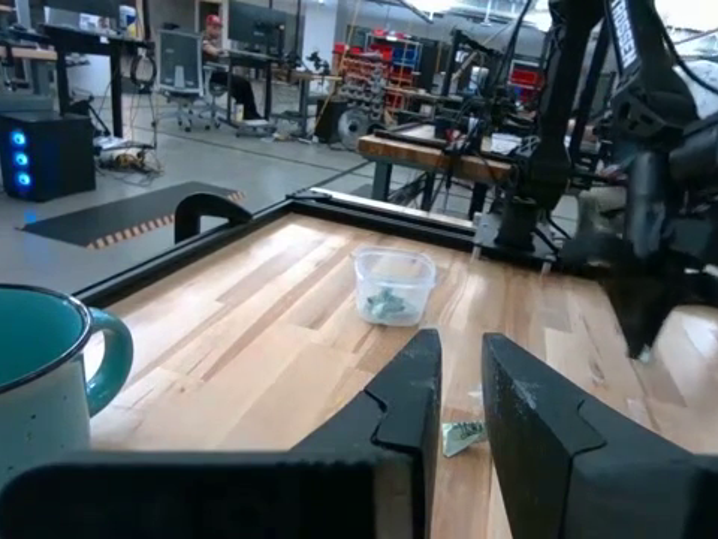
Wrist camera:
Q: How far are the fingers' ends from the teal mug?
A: 21.6 centimetres
